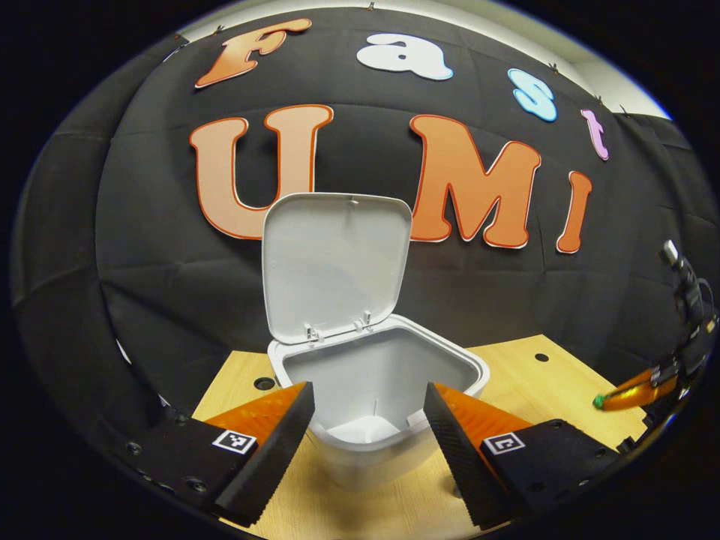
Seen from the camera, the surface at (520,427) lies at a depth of 7 cm.
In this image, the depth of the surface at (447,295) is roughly 57 cm.
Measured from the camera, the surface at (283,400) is 11 cm away.
